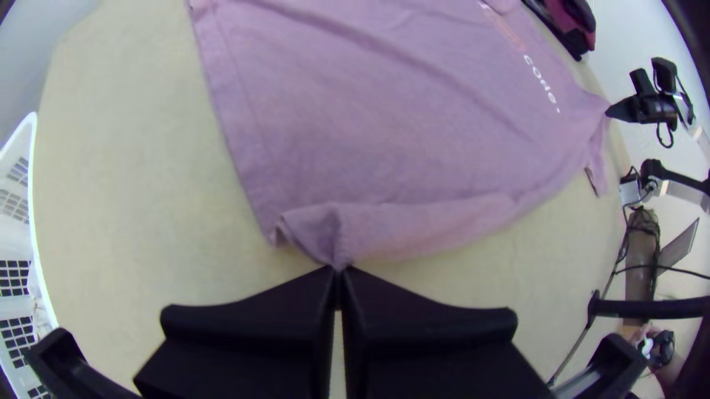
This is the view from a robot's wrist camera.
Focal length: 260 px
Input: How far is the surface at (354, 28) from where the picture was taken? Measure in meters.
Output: 0.204 meters.
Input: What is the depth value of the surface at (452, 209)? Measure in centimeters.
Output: 18.6 centimeters.
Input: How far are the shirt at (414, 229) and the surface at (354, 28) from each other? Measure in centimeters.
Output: 19.4 centimeters.
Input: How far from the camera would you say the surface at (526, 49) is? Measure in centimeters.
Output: 27.5 centimeters.
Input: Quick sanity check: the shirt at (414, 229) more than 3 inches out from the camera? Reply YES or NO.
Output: YES.
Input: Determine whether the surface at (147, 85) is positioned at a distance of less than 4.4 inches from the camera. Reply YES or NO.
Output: NO.
